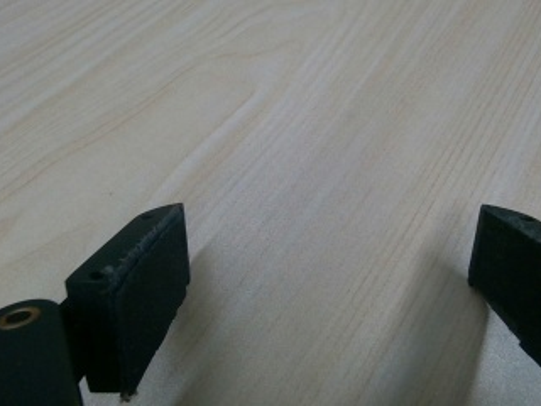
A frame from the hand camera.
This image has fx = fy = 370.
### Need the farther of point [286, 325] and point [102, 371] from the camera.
My answer is point [286, 325].

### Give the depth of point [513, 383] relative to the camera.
Roughly 87 mm.

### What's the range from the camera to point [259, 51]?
Depth: 148 mm.

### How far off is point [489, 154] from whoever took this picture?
Roughly 119 mm.

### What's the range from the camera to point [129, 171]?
I'd estimate 123 mm.

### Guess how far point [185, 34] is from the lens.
About 155 mm.

